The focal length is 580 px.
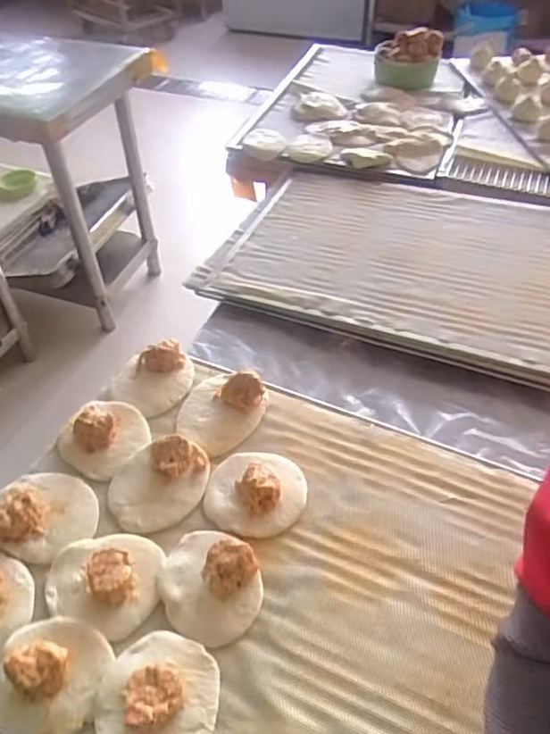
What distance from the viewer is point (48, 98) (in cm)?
150.4

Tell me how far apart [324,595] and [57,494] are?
277 mm

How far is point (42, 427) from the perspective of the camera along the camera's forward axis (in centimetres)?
199.0

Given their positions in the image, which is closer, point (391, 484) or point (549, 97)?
point (391, 484)

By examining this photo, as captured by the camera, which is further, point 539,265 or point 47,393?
point 47,393

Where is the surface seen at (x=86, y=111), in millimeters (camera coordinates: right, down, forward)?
(-517, -701, 1596)

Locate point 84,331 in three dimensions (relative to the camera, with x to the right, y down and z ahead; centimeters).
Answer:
(-64.3, -11.9, 196.5)

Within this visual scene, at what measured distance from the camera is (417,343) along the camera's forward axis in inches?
30.43

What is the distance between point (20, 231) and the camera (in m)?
2.014

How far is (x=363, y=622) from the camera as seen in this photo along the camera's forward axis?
496mm

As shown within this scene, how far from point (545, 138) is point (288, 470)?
0.885m

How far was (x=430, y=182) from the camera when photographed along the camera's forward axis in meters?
1.052

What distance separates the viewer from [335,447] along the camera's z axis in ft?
2.031

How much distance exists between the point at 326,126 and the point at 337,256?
0.423 meters

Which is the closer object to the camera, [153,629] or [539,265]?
[153,629]

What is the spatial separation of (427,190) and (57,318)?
1.314 metres

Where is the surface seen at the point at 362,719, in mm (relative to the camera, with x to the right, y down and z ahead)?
(67, 269, 446)

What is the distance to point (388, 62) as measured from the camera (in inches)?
50.40

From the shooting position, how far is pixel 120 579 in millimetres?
494

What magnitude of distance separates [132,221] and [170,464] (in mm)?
1754

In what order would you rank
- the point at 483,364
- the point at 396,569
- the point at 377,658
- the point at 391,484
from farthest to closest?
the point at 483,364
the point at 391,484
the point at 396,569
the point at 377,658

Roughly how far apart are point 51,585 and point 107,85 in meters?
1.461

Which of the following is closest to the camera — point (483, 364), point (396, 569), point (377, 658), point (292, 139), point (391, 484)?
point (377, 658)
